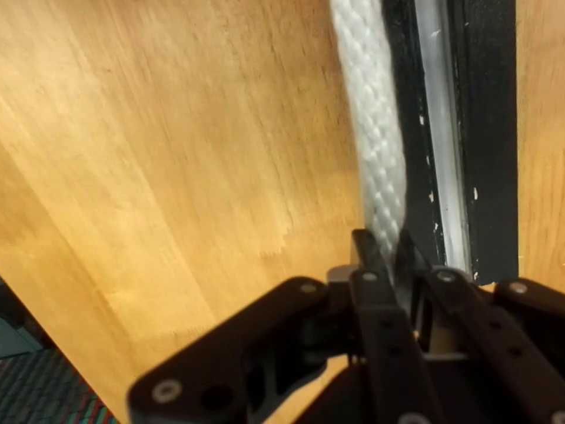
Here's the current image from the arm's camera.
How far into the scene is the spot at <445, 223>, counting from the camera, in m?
I'd estimate 0.230 m.
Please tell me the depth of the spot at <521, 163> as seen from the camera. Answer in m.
The camera is 0.273 m from the spot at <521, 163>.
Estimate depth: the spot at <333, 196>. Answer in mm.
Around 293 mm.
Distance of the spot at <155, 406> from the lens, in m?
0.081 m or so.
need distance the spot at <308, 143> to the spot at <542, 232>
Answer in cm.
Around 18.2 cm.
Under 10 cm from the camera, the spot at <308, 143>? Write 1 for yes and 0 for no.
0
